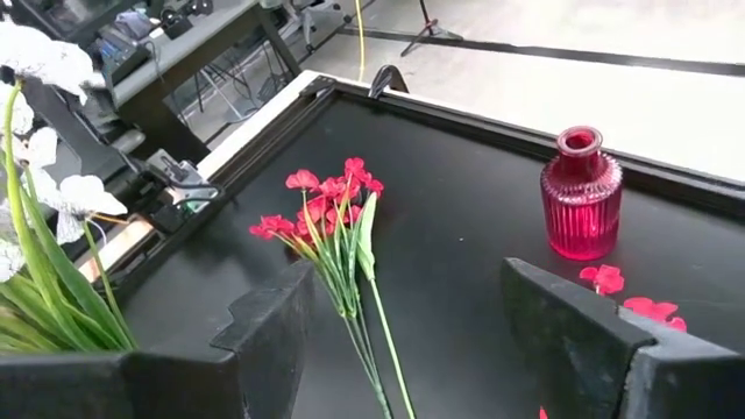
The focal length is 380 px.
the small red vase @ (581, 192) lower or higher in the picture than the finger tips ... higher
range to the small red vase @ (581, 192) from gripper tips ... 9 inches
